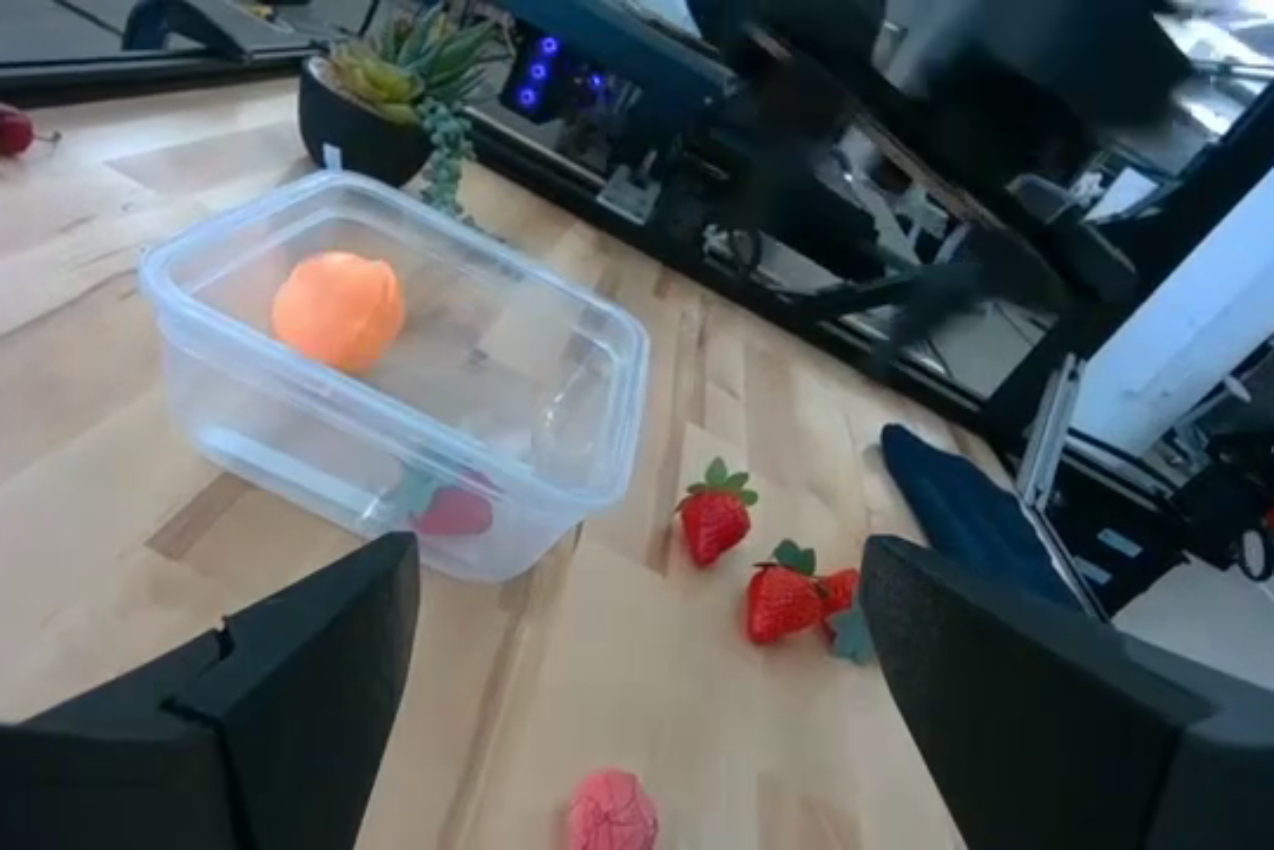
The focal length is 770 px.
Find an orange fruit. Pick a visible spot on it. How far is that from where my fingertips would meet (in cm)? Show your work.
Where the fingertips would meet: pixel (646, 565), depth ~ 11.0 cm
Orange fruit: pixel (336, 310), depth ~ 31.4 cm
Ahead = object depth - fingertip depth = 31.4 - 11.0 = 20.4 cm
Right of the fingertips ~ -10.9 cm
Down from the fingertips ~ -6.9 cm
Straight-line distance = sqrt(ahead**2 + right**2 + down**2) = sqrt(20.4**2 + (-10.9)**2 + (-6.9)**2) = 24.1 cm
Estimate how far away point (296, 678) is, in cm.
6.9
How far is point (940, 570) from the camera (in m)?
0.091
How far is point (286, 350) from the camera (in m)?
0.225
